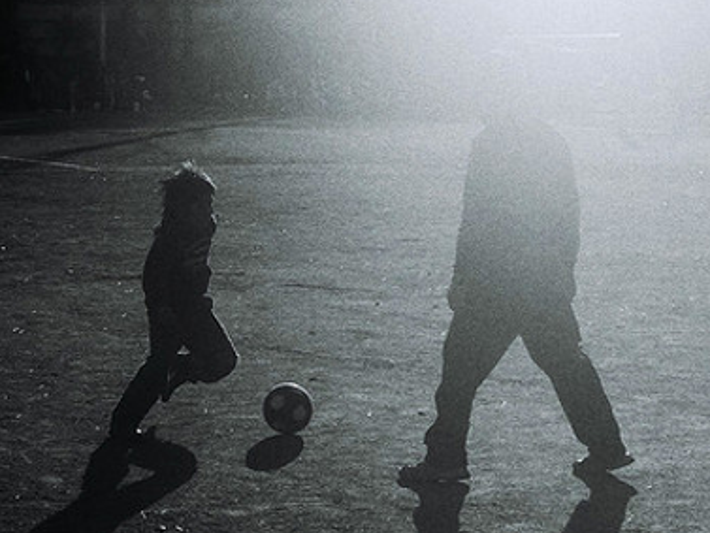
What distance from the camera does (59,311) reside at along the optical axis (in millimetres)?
12020

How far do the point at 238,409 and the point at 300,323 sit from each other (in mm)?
2822

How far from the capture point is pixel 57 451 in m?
7.93

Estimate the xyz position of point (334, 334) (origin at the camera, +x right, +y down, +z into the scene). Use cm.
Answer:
(-13, 43, 1123)

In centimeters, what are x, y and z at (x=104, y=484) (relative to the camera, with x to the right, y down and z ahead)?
(-104, 91, 733)

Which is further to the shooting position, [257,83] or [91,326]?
[257,83]

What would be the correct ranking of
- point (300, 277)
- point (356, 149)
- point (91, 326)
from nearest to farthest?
point (91, 326) → point (300, 277) → point (356, 149)

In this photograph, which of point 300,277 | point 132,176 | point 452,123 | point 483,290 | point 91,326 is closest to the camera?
point 483,290

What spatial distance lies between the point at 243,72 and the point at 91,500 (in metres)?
42.4

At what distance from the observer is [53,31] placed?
54.5 m

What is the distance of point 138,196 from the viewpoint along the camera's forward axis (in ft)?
67.7

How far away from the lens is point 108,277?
13.8 meters

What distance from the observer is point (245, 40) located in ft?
163

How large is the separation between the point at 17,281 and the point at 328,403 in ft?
16.8

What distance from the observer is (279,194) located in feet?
69.0

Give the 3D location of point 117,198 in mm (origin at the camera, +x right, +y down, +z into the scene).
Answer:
(-2759, -787, 20335)

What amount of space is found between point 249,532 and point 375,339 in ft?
14.7

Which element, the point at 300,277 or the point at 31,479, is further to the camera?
the point at 300,277

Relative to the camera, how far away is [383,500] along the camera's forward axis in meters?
7.15

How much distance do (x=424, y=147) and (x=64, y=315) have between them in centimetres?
1850

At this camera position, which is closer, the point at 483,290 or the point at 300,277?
the point at 483,290

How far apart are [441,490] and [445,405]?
14.1 inches

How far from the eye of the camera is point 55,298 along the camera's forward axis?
12.7 meters
